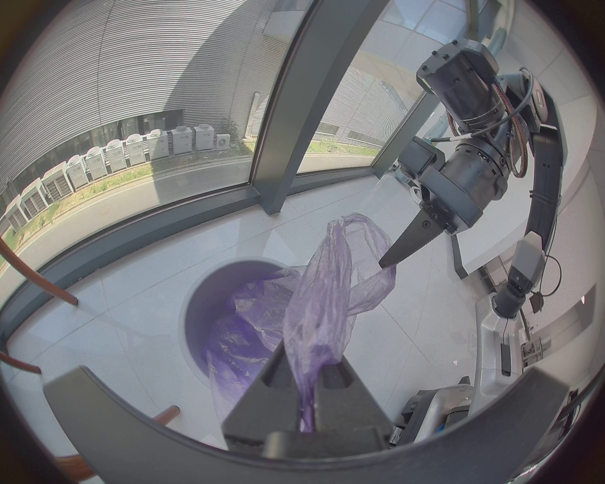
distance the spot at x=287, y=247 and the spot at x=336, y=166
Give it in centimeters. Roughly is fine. The vector from the spot at x=287, y=247 to the spot at x=336, y=166 has a length of 80 centimetres.
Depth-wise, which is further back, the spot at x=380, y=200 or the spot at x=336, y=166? Between the spot at x=380, y=200 and the spot at x=336, y=166, the one lying at greater depth is the spot at x=380, y=200.
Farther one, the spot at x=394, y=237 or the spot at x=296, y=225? Of the spot at x=394, y=237 and the spot at x=296, y=225, the more remote from the camera is the spot at x=394, y=237.
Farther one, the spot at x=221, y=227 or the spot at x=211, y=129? Comparing how far the spot at x=221, y=227 and the spot at x=211, y=129 are from the camera, the farther is the spot at x=221, y=227.
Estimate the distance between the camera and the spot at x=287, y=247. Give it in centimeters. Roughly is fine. The distance between the lens and the spot at x=287, y=247 is 62 centimetres.
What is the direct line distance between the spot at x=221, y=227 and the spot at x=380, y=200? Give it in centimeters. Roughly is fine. The vector from the spot at x=221, y=227 to the spot at x=380, y=200 has a length of 123 centimetres.
